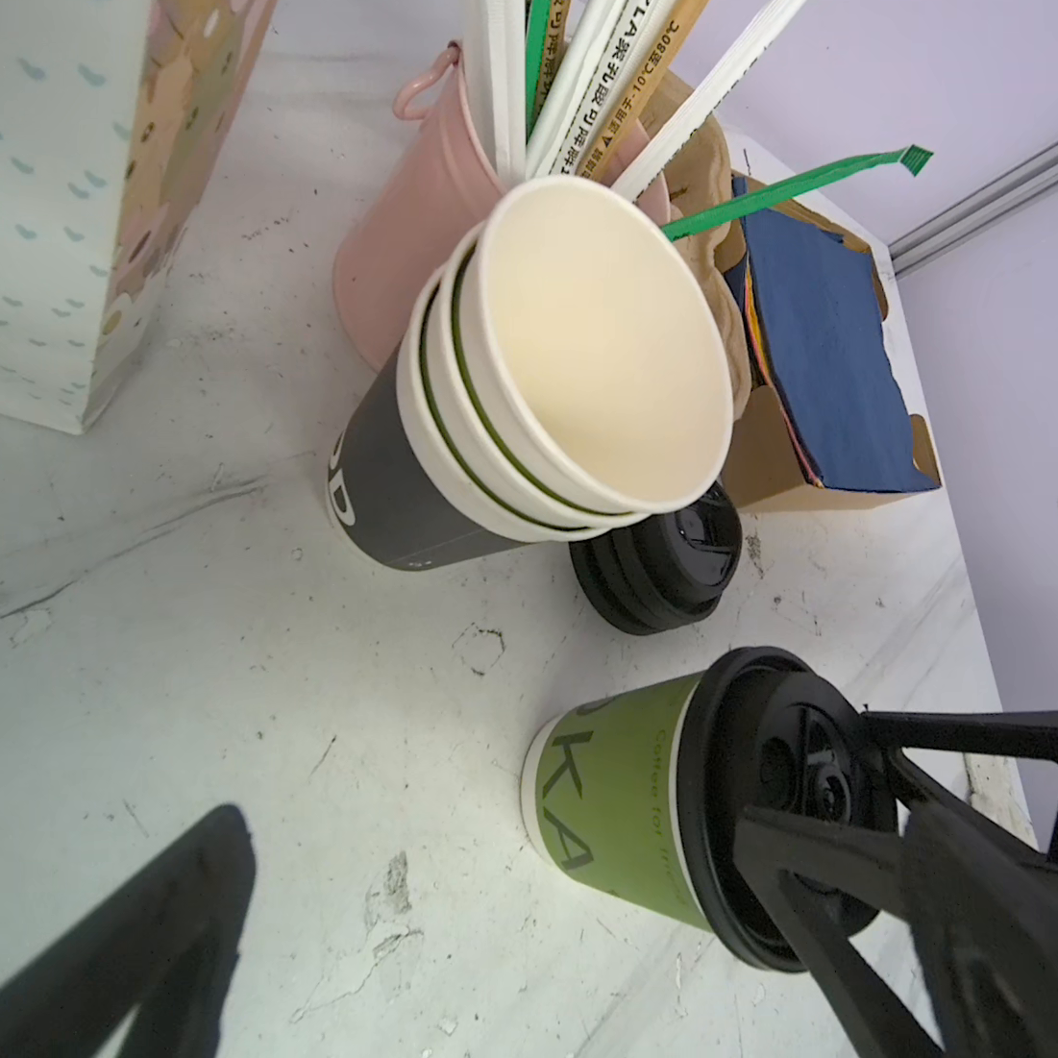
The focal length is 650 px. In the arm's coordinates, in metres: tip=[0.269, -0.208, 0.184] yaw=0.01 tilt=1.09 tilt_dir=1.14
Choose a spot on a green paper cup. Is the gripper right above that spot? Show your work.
Green paper cup: pixel (620, 808)
Going straight down, the gripper lands at: (264, 831)
Error right in the image ≈ 0.092 m
Error up in the image ≈ 0.006 m
Image right, in the arm's axes = (cos(yaw), sin(yaw)) = (cos(0.01), sin(0.01)) = (1.000, 0.010)
Image up, in the arm's axes = (-sin(yaw), cos(yaw)) = (-0.010, 1.000)
Move = error right * image right + error up * image up = 0.092 * (1.000, 0.010) + 0.006 * (-0.010, 1.000) = (0.092, 0.007) m
Goal = tip + move = (0.269, -0.208) + (0.092, 0.007) = (0.361, -0.201) m
Distance to move = sqrt(0.092^2 + 0.007^2) = 0.092 m
Lined up (within 0.02 m)? 0.092 >= 0.02, so no
